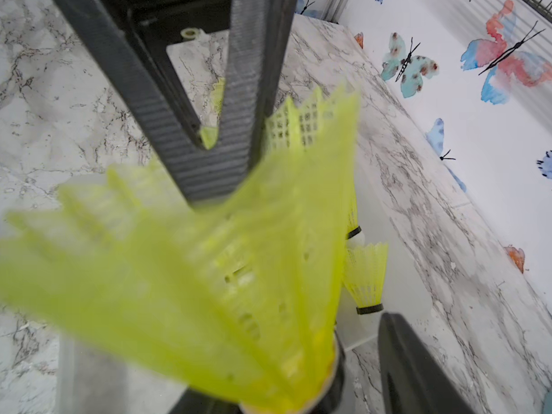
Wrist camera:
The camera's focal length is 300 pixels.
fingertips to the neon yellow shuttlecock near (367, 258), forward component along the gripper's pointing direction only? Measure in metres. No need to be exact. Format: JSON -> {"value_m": 0.16}
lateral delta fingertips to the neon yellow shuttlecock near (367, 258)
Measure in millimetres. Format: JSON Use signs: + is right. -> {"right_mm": 53}
